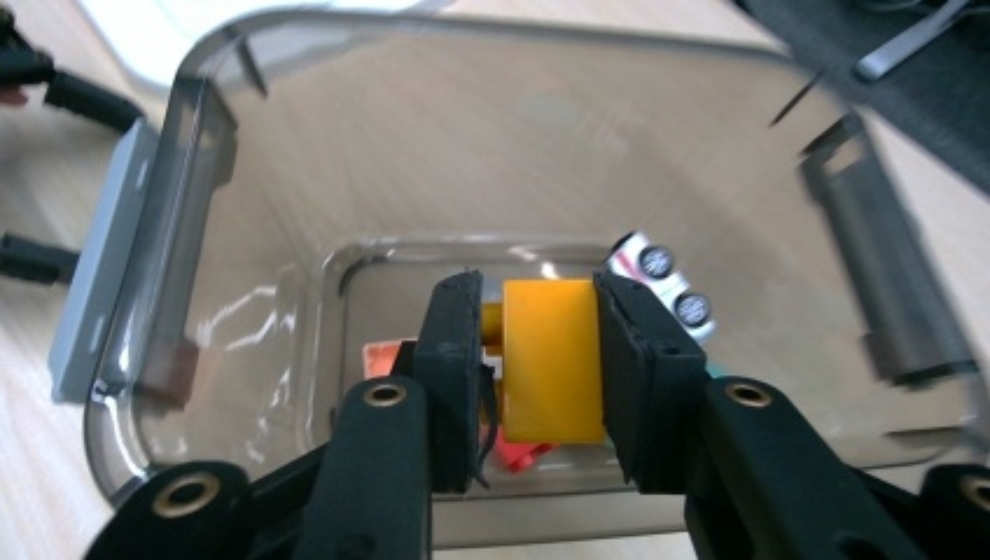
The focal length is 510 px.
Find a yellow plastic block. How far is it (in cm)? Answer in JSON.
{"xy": [552, 369], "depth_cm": 9.3}
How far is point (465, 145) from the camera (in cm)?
24.1
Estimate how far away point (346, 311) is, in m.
0.26
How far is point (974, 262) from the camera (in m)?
0.34
